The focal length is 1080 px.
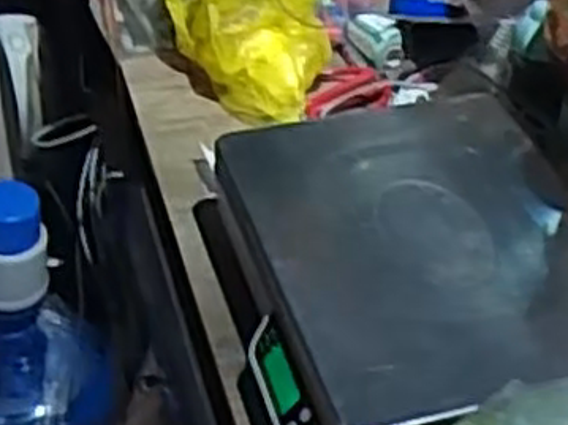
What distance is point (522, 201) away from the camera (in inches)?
33.62

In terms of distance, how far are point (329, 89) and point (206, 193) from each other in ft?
0.670

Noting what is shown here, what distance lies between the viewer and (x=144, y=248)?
1156 millimetres

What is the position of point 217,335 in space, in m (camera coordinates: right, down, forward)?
(-0.052, 0.098, 0.857)

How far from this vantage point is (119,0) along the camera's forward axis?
45.21 inches

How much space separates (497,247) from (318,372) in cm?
19.0

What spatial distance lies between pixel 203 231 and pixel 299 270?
208 millimetres

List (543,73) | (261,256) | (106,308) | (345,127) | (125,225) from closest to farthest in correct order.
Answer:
(261,256)
(345,127)
(543,73)
(125,225)
(106,308)

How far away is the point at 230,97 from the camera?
1.097m

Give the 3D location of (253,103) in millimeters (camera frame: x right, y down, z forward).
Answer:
(-30, -109, 1088)

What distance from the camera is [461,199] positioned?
0.863 meters

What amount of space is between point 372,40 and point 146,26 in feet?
0.794

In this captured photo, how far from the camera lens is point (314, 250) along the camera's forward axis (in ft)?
2.629

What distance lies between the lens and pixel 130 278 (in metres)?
1.256

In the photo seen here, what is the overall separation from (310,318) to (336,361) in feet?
0.146

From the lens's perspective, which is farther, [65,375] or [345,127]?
[65,375]

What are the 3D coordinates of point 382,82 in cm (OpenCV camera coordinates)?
(10.1, -13.3, 111.3)

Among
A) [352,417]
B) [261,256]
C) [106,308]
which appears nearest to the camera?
[352,417]

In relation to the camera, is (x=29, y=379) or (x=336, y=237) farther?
(x=29, y=379)

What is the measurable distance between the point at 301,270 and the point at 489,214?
169 millimetres

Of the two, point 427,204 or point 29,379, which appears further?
point 29,379

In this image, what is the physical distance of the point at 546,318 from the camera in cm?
74.2

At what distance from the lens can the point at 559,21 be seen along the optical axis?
1.013 metres
